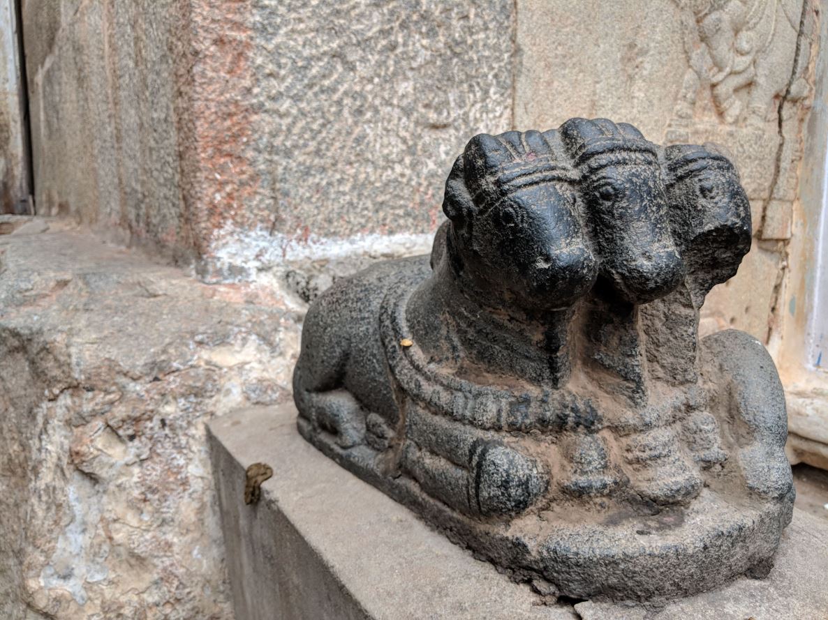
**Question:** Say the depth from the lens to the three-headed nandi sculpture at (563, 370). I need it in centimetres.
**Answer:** 79.4

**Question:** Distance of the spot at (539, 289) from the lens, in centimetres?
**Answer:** 72.8

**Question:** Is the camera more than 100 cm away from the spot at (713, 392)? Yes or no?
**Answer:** No.

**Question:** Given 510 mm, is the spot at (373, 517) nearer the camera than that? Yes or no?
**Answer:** No.

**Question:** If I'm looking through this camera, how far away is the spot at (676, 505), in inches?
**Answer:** 30.0

